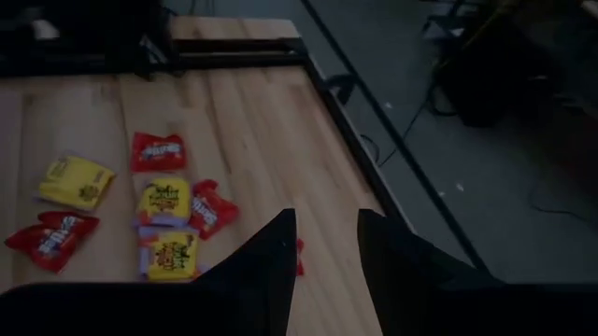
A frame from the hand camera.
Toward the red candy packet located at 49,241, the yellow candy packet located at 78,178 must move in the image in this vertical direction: down.
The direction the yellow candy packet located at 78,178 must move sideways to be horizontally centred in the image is right.
